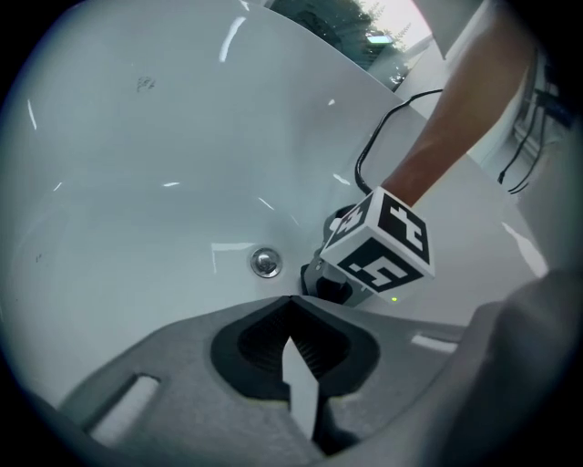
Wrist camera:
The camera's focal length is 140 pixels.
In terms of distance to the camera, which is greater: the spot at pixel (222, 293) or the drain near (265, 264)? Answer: the drain near (265, 264)
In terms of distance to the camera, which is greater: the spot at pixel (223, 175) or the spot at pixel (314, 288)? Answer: the spot at pixel (223, 175)
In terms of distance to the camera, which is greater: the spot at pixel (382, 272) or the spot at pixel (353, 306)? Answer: the spot at pixel (353, 306)
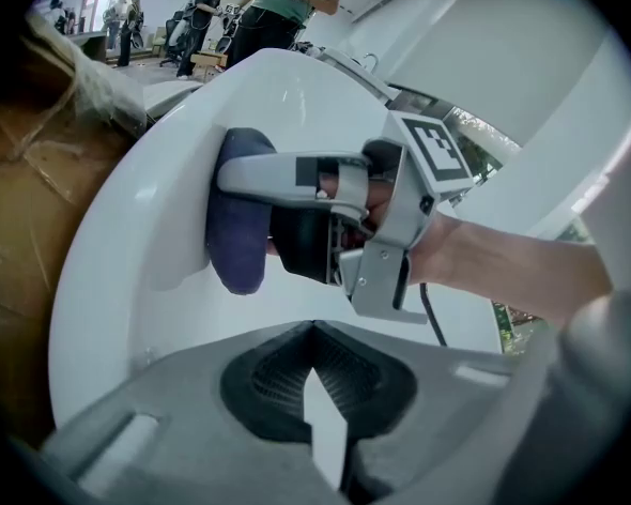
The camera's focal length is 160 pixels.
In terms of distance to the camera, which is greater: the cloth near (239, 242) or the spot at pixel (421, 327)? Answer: the spot at pixel (421, 327)
